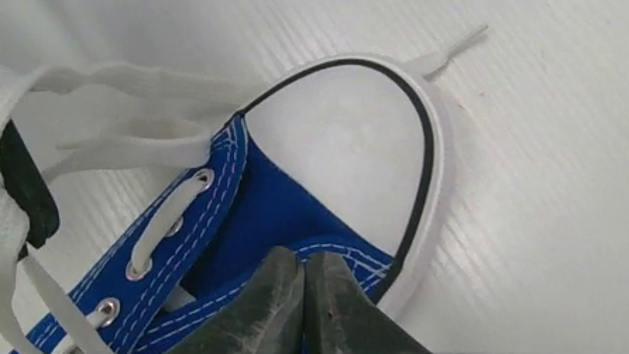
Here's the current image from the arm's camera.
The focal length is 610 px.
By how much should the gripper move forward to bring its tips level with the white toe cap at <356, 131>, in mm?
85 mm.
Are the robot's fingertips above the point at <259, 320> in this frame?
Yes.
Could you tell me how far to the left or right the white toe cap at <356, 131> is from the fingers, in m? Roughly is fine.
0.02 m to the right.
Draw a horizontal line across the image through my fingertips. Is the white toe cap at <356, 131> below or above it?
Above.
